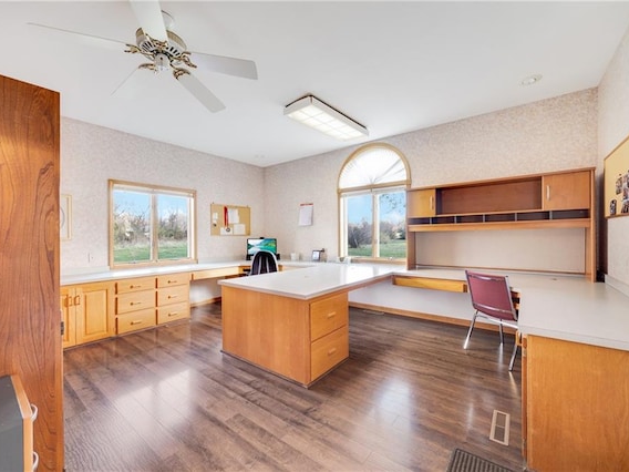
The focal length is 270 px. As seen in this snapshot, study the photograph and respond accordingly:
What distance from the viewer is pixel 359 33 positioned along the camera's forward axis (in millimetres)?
2105

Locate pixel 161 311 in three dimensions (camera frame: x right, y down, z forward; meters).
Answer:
(-2.25, 1.11, 3.91)

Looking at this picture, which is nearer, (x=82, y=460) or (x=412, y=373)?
(x=82, y=460)

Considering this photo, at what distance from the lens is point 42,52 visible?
2.25 m

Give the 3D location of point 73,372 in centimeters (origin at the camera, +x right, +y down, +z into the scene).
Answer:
(-230, 130, 255)

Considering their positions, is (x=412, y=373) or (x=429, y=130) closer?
(x=412, y=373)

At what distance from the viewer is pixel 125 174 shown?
161 inches

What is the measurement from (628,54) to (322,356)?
134 inches

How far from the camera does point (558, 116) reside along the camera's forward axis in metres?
3.15

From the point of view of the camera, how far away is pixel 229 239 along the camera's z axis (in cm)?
560

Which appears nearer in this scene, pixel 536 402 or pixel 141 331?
pixel 536 402

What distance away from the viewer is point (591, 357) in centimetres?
130

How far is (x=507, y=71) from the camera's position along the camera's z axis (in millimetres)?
2636

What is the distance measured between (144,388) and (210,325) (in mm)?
1638

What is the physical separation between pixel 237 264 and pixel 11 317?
12.7ft

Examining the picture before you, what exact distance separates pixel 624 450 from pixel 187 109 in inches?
175

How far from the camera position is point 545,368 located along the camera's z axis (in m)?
1.39

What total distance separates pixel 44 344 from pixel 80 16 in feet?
7.23

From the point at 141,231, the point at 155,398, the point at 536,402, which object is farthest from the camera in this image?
the point at 141,231

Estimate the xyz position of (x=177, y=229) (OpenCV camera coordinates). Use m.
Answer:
(-2.49, -0.11, 4.87)

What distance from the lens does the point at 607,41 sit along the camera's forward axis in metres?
2.23

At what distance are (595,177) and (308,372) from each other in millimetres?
3528

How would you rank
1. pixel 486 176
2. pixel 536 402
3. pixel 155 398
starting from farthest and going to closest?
pixel 486 176 → pixel 155 398 → pixel 536 402
